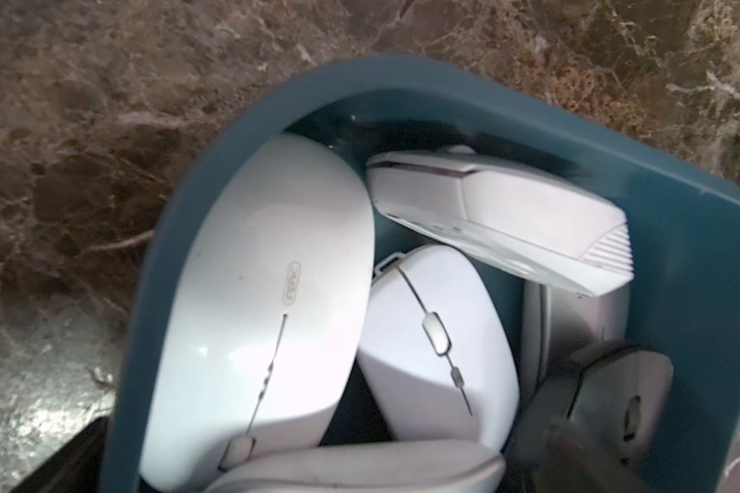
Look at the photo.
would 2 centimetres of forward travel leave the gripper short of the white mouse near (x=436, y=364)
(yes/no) Yes.
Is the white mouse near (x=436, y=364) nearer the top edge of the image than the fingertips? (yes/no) Yes.
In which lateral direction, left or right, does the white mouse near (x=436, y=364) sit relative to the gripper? Right.
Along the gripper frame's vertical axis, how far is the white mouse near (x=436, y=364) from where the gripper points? Down by 2.3 centimetres.
